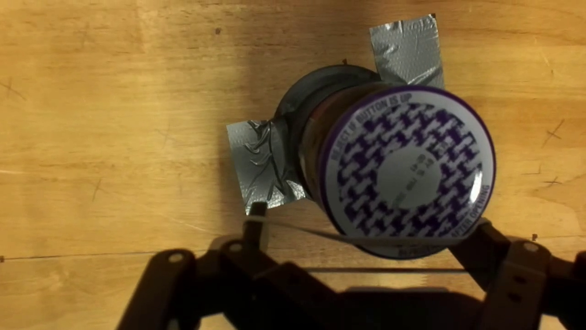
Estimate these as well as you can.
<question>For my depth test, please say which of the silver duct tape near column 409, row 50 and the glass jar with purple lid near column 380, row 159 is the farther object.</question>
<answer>the silver duct tape</answer>
